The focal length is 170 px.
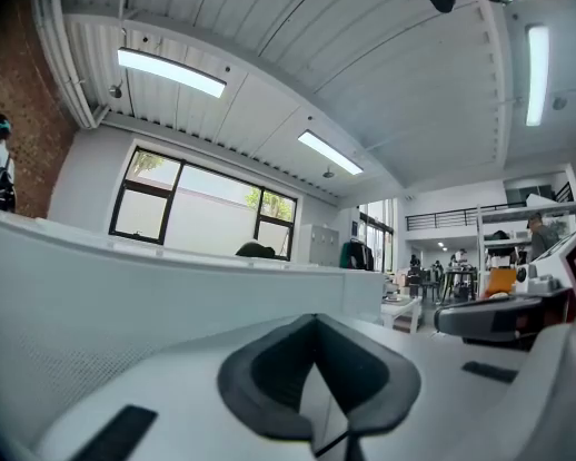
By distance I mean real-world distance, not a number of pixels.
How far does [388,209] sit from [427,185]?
6.893 ft

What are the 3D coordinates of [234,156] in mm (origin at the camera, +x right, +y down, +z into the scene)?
(-1026, -1373, 2982)

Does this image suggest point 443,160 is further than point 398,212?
No

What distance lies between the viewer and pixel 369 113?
5.551ft

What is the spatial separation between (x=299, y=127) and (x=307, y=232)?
200.7 centimetres

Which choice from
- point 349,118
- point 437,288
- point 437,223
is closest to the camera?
point 349,118

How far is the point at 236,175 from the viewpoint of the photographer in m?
3.272

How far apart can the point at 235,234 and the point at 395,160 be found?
10.716 feet

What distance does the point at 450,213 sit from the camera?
149.58 inches

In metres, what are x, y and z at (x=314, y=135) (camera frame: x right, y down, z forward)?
(0.291, -1.155, 1.859)

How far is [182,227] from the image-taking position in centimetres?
273.0

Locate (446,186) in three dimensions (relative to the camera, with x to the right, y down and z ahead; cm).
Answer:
(297.8, -87.4, 231.7)

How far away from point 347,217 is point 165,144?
183.45 inches

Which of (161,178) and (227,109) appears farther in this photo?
(161,178)

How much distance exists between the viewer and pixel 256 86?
161.9cm

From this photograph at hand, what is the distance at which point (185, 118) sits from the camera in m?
2.151

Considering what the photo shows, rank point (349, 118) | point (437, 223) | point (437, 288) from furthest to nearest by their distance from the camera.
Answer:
1. point (437, 223)
2. point (437, 288)
3. point (349, 118)

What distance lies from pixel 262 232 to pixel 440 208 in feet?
17.902

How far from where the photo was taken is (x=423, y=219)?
439.2cm

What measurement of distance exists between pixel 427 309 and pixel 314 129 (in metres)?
3.822

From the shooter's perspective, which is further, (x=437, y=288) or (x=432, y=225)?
(x=432, y=225)

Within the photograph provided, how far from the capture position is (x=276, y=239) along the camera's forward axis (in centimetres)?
381.1

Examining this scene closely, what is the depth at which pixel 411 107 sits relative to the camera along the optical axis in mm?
1406
